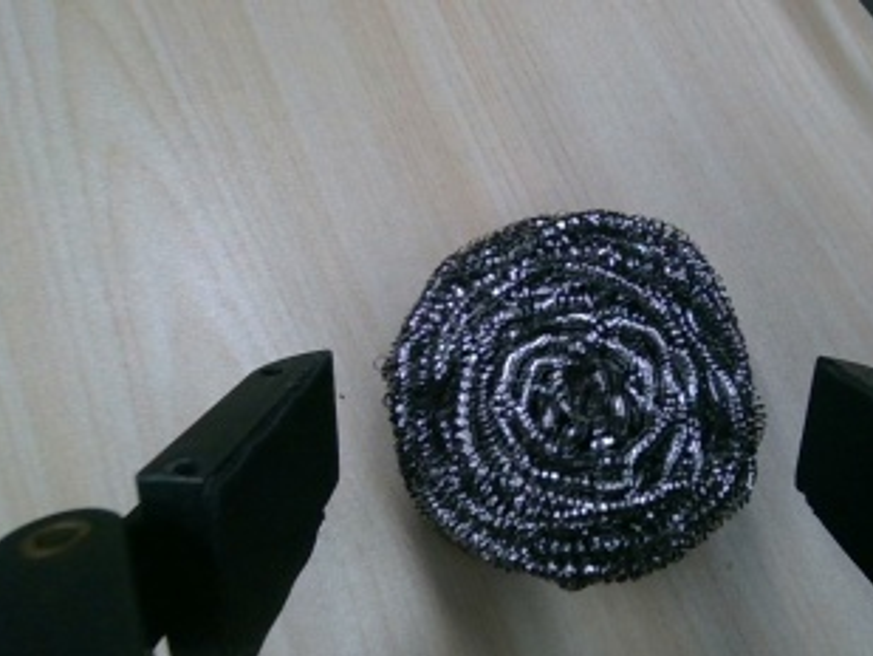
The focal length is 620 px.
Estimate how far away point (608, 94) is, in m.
0.136
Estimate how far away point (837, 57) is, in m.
0.137
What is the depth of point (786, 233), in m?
0.130
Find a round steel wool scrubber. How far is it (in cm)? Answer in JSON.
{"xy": [577, 408], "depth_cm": 8.7}
